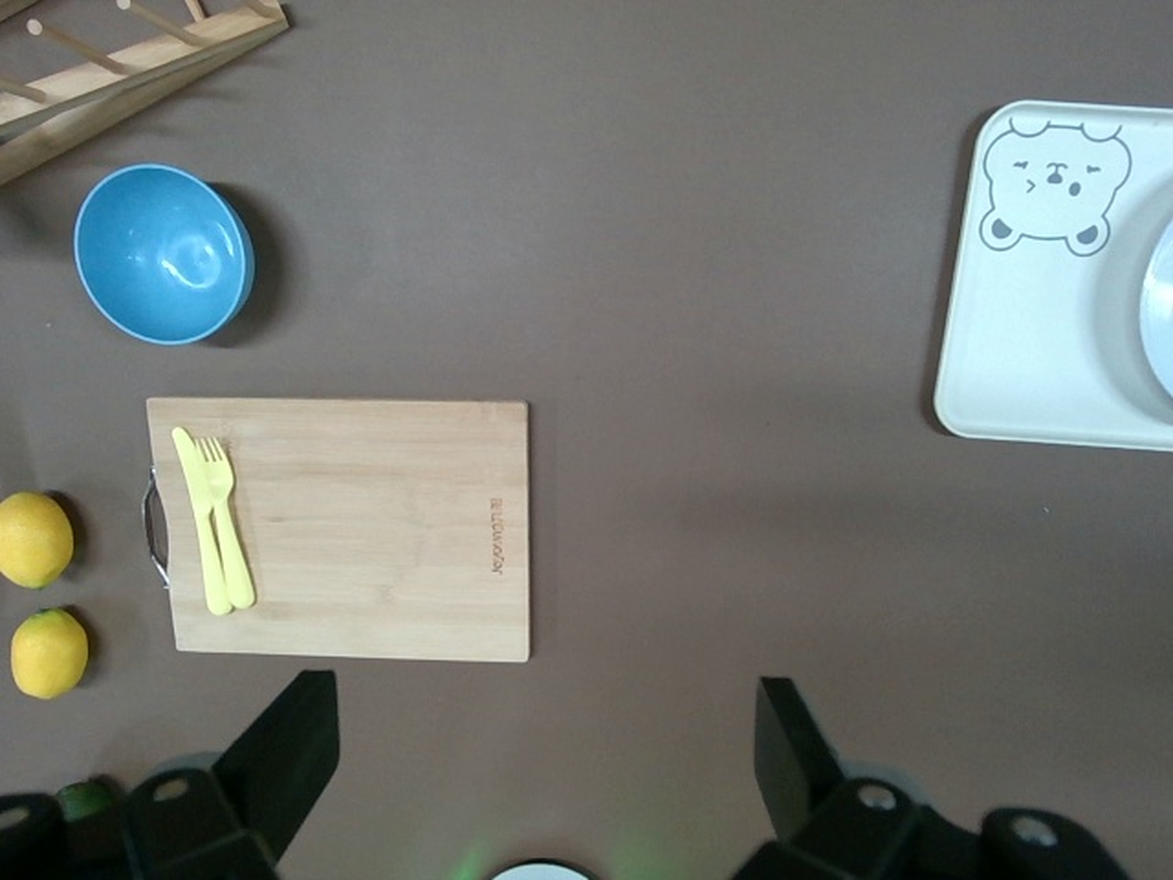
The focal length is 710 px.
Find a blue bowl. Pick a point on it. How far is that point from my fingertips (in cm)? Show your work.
Where the fingertips would meet: at (547, 716), depth ≈ 16.4 cm
Blue bowl: at (160, 246), depth ≈ 57.0 cm
Ahead = object depth - fingertip depth = 57.0 - 16.4 = 40.6 cm
Right of the fingertips ≈ -33.9 cm
Down from the fingertips ≈ -22.5 cm
Straight-line distance = √(ahead² + right² + down²) = √(40.6² + (-33.9)² + (-22.5)²) = 57.5 cm
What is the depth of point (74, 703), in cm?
67.7
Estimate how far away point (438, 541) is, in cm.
62.5
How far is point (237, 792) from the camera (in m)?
0.113
